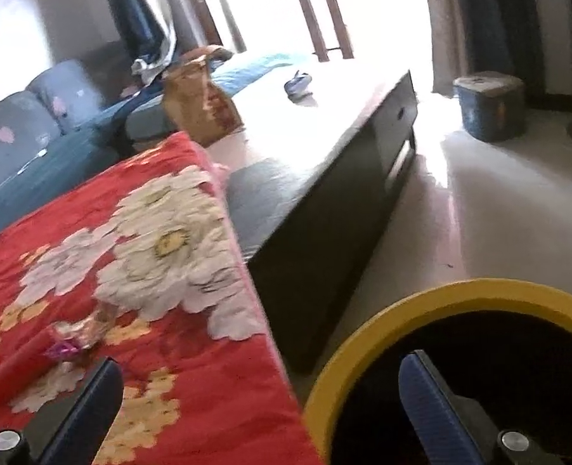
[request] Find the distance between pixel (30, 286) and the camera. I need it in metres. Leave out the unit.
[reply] 0.412
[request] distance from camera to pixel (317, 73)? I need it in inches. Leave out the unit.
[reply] 57.5
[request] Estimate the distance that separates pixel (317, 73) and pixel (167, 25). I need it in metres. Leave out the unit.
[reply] 1.519
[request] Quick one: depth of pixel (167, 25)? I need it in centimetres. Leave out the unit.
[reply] 235.1
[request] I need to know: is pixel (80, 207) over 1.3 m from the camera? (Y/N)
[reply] N
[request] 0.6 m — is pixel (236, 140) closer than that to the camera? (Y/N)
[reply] N
